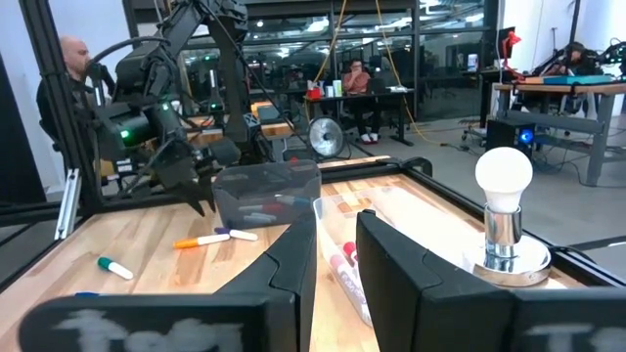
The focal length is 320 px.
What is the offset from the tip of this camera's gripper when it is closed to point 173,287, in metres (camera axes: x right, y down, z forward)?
(-0.194, 0.134, 0.312)

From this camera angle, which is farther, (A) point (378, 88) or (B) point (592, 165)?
(A) point (378, 88)

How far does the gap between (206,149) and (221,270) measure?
0.670 ft

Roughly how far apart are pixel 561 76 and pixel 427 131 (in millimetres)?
1885

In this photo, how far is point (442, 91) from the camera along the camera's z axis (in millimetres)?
4375

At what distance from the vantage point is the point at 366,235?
0.091 metres

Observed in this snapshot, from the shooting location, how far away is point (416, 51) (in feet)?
13.498

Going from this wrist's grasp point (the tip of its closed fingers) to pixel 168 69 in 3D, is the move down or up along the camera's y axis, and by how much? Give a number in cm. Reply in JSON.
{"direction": "up", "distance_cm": 17.8}

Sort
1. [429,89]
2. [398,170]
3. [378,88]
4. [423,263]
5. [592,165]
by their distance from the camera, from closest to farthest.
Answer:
[423,263], [398,170], [592,165], [378,88], [429,89]

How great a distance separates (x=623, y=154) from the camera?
304.6cm

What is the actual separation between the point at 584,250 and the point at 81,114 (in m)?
2.472

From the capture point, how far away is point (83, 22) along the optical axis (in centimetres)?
320.2

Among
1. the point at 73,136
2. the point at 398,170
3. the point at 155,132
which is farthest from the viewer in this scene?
the point at 398,170

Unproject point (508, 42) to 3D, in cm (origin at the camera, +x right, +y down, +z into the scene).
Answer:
(206.7, -137.8, 331.6)

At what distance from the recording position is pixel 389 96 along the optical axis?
150.13 inches

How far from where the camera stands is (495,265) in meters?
0.375

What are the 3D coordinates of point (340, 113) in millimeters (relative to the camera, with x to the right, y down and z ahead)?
(343, -703, 3761)

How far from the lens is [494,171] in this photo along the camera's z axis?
1.188ft

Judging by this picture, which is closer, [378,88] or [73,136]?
[73,136]

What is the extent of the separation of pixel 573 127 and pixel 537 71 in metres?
0.736

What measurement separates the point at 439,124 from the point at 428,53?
994 millimetres

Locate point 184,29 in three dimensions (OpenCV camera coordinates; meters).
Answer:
(-0.216, -0.244, 0.536)

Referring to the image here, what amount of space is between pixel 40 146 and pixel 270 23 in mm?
2678

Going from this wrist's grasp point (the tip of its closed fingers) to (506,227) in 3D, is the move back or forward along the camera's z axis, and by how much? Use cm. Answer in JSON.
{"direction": "forward", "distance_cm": 26.3}

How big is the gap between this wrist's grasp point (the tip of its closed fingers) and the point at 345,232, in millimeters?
434

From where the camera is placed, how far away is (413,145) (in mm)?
4215

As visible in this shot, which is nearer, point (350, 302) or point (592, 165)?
point (350, 302)
